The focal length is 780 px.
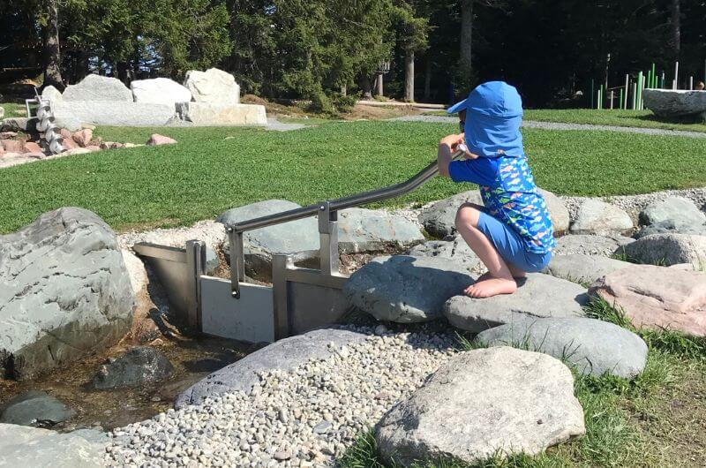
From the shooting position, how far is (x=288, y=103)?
26.8 meters

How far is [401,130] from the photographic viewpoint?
15789 millimetres

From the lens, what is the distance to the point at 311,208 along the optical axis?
17.3 ft

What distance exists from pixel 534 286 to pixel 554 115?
1648 centimetres

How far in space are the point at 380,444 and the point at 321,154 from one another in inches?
390

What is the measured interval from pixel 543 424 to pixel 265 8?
2585 cm

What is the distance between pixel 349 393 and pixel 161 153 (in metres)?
10.0

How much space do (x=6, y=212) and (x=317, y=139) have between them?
254 inches

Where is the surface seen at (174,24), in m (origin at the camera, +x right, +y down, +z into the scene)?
(-5.37, -6.30, 23.45)

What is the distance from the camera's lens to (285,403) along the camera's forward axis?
12.8 ft

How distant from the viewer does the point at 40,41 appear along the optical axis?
25641 millimetres

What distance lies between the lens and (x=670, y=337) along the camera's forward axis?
392cm

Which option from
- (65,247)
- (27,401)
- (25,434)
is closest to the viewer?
(25,434)

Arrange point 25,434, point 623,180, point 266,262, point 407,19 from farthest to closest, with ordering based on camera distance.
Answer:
point 407,19, point 623,180, point 266,262, point 25,434

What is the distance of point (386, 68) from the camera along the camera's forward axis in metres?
35.4

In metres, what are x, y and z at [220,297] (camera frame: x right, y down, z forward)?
(-1.13, 0.54, 6.63)

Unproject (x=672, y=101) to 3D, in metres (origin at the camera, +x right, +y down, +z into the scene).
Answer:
(7.41, -3.07, 18.12)

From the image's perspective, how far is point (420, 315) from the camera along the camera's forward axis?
4328mm

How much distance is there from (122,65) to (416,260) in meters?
26.8

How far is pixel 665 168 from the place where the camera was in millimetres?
10922

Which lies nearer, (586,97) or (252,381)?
(252,381)

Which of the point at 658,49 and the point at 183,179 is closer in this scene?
the point at 183,179

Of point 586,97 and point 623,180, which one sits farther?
point 586,97
